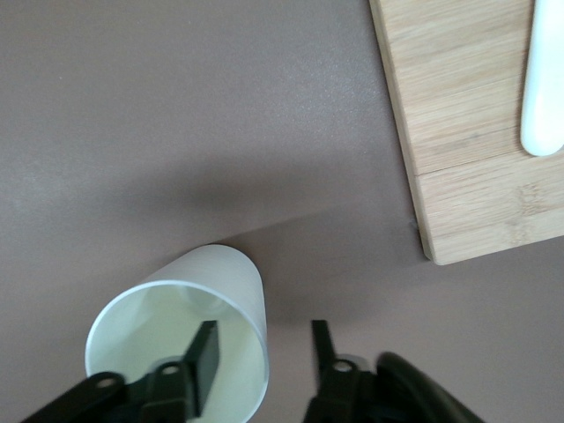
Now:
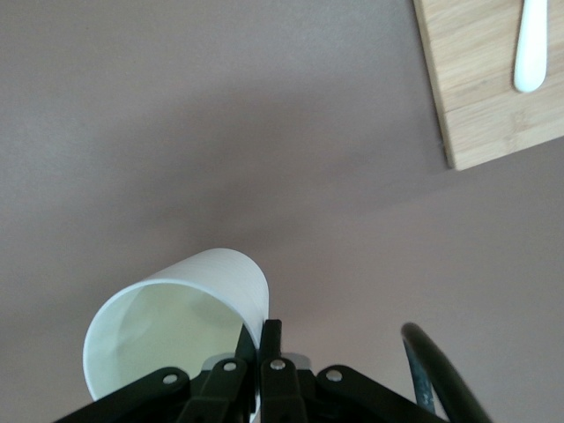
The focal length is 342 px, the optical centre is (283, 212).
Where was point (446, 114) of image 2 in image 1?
[419, 178]
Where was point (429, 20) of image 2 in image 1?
[393, 40]
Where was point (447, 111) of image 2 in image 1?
[420, 174]
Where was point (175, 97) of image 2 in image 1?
[24, 119]
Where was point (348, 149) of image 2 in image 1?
[275, 218]
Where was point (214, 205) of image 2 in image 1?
[74, 282]
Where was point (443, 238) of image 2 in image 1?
[417, 363]
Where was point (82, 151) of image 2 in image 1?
out of view
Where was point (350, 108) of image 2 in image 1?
[278, 159]
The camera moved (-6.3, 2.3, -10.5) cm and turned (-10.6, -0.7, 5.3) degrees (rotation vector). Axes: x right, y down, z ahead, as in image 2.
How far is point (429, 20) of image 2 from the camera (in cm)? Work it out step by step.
Same point in image 1: (393, 40)
Lens distortion: small
Without the rotation = (393, 40) rotated by (10.6, 0.7, -5.3) degrees = (390, -61)
Parallax in y = -61 - 20 = -81 px
Pixels from centre = -61 - 212 = -273 px
Depth = (focal length · move down - pixels from centre · move ahead) / parallax = (342 · 2.3 - (-273) · (-10.5)) / (-81) = (786.6 - 2866.5) / (-81) = -2079.9 / (-81) = 25.7 cm
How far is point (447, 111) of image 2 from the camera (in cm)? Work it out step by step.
Same point in image 1: (420, 174)
Lens distortion: small
Without the rotation = (420, 174) rotated by (10.6, 0.7, -5.3) degrees = (424, 94)
Parallax in x = 424 - 447 = -23 px
Pixels from centre = 424 - 283 = 141 px
Depth = (focal length · move right - pixels from centre · move ahead) / parallax = (342 · (-6.3) - 141 · (-10.5)) / (-23) = (-2154.6 - (-1480.5)) / (-23) = -674.1 / (-23) = 29.3 cm
